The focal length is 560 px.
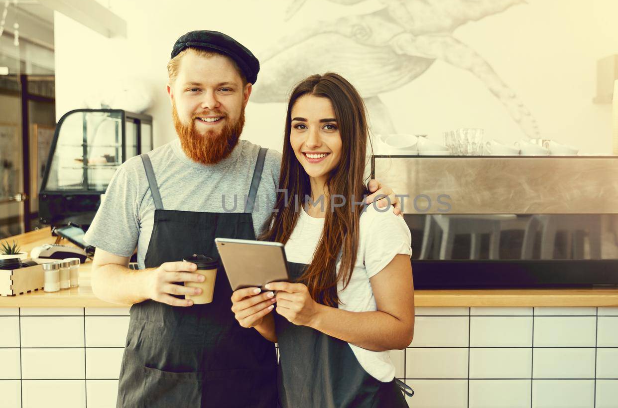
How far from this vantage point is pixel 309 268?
1.34 m

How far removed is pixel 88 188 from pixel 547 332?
298 centimetres

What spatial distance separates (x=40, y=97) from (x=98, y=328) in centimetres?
498

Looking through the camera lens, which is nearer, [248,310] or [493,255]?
[248,310]

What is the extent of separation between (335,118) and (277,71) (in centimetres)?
258

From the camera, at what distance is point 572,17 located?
367 centimetres

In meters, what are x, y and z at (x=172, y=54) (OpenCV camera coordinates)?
(-0.37, -0.41, 1.53)

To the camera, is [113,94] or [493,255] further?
[113,94]

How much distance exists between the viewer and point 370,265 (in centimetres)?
131

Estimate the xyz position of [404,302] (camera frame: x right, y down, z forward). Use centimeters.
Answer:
(22, 23, 129)

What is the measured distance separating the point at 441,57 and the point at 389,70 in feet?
1.21

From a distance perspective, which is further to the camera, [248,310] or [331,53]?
[331,53]

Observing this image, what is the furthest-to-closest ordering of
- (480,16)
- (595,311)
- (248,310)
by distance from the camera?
(480,16) → (595,311) → (248,310)

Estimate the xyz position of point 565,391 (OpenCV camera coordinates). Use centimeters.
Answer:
(96, 70, 203)

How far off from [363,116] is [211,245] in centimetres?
53

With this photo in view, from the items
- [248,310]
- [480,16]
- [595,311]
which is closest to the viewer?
[248,310]

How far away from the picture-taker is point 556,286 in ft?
6.90

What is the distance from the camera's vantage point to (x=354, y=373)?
133cm

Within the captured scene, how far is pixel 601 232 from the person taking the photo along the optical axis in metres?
2.10

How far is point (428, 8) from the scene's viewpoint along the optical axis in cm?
373

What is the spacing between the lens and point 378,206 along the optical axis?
135 centimetres

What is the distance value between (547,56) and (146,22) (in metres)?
2.76

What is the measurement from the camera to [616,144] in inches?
87.8
